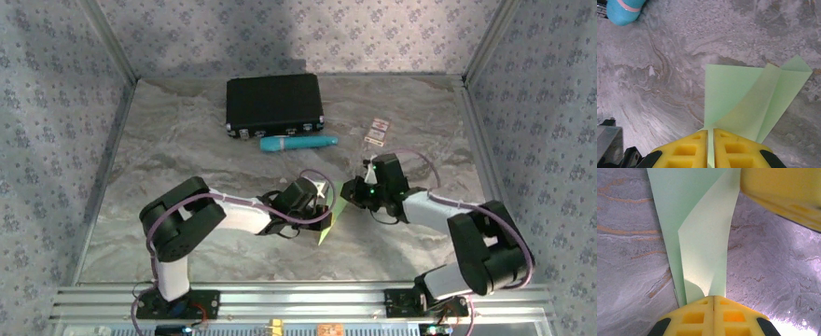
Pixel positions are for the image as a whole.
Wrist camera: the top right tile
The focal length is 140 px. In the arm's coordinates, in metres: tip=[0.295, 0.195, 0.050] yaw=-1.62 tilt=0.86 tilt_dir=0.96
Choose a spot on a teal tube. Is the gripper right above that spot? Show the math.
Teal tube: at (623, 12)
Spot straight below the gripper: (735, 125)
Gap right in the image ≈ -0.189 m
Gap up in the image ≈ 0.151 m
Image right, in the arm's axes = (cos(yaw), sin(yaw)) = (cos(-1.62), sin(-1.62)) = (-0.049, -0.999)
Image up, in the arm's axes = (-sin(yaw), cos(yaw)) = (0.999, -0.049)
Move = gap right × image right + gap up × image up = -0.189 × (-0.049, -0.999) + 0.151 × (0.999, -0.049) = (0.160, 0.181) m
Target = tip + move = (0.295, 0.195) + (0.160, 0.181) = (0.455, 0.376) m
Distance to move = √(0.160² + 0.181²) = 0.242 m
Lined up (within 0.02 m)? 0.242 ≥ 0.02, so no
